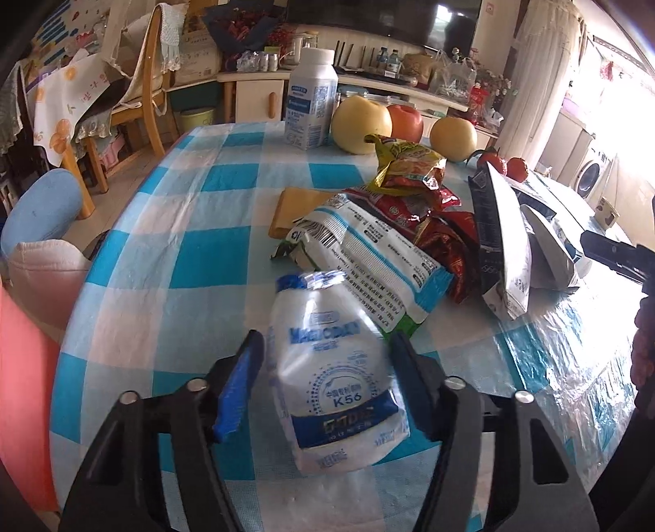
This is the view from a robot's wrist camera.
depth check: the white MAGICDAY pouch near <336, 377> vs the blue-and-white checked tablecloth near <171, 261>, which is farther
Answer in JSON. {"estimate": "blue-and-white checked tablecloth"}
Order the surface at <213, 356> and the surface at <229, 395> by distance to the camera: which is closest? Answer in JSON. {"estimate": "surface at <229, 395>"}
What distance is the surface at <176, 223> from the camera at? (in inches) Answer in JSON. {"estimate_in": 7.2}
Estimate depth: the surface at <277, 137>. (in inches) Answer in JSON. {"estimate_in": 12.5}
